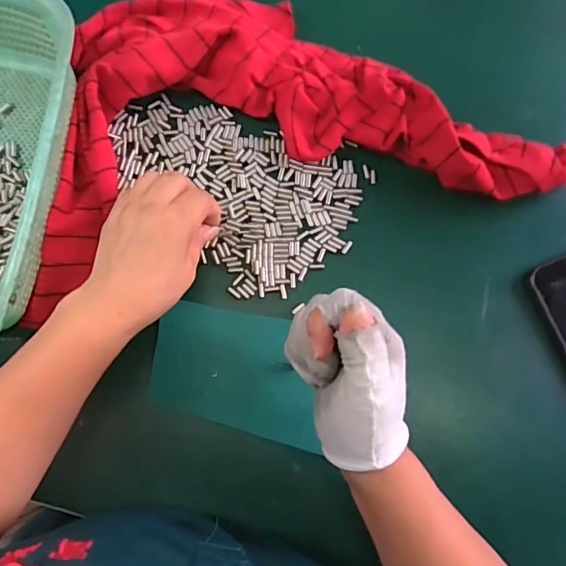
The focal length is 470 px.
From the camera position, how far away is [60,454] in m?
0.370

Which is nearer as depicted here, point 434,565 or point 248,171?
point 434,565

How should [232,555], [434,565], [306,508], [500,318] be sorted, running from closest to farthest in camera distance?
1. [232,555]
2. [434,565]
3. [306,508]
4. [500,318]

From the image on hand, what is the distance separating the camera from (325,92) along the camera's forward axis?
0.431 meters

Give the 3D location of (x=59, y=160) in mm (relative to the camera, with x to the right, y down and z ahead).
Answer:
(-190, -104, 406)

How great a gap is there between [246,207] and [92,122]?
148 mm

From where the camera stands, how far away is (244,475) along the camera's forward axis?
38.3 centimetres

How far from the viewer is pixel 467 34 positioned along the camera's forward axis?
0.606 m

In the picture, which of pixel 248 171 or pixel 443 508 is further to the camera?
pixel 248 171

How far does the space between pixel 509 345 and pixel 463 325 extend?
41mm

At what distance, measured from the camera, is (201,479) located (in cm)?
37.7

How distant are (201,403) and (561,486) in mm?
313

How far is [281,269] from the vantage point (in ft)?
1.371

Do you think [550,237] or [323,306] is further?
[550,237]

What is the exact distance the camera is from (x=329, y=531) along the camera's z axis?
0.365m

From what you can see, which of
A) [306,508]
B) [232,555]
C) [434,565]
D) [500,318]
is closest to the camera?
[232,555]

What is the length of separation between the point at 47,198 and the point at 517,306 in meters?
0.413

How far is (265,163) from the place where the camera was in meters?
0.440

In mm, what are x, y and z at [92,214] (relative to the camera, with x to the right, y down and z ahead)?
(-164, -59, 408)

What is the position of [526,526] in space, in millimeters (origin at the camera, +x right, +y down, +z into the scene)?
(207, 207, 395)

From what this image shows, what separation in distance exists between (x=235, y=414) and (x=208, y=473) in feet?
0.171

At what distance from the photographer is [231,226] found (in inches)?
16.69

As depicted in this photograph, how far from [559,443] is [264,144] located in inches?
14.45
